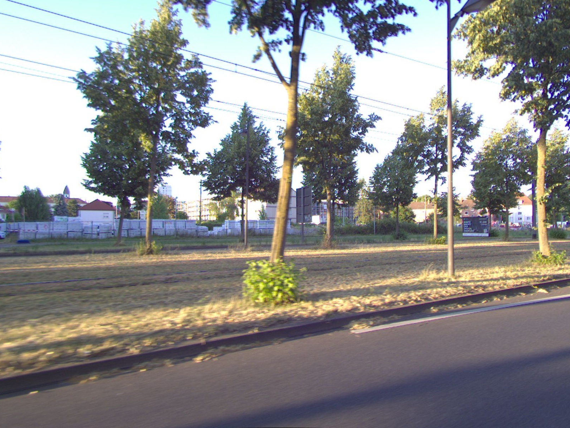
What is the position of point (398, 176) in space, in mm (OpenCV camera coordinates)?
(12641, -4077, 39243)

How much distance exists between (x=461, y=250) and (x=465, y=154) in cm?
1530

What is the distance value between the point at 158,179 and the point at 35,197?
26172mm

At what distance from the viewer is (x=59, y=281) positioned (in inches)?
300

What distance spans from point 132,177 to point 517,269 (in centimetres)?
2378

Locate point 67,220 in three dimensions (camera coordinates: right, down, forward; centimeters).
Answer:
(-2150, 60, 3460)

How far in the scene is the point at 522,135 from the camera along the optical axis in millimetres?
29691

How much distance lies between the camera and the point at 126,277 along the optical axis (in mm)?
8142

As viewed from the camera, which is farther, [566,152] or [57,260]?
[566,152]

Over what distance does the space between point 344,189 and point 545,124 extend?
25.3 m

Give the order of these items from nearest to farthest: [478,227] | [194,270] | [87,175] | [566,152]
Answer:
1. [194,270]
2. [87,175]
3. [566,152]
4. [478,227]

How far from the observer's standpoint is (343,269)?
9658 millimetres

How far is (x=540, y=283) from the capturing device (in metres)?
7.89

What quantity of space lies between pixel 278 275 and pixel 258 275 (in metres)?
0.49

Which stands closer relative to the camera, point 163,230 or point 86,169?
point 86,169

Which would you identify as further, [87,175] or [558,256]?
[87,175]

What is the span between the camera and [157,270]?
370 inches

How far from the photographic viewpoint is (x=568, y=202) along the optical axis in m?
66.0

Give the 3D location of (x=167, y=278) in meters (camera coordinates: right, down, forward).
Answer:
(-2.77, 1.45, 8.27)

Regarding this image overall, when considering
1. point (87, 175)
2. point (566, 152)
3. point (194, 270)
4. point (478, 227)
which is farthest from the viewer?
point (478, 227)

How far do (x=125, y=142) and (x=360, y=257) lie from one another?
20.1 metres

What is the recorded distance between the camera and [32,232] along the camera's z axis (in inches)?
1278

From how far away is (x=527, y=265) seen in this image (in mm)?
9450
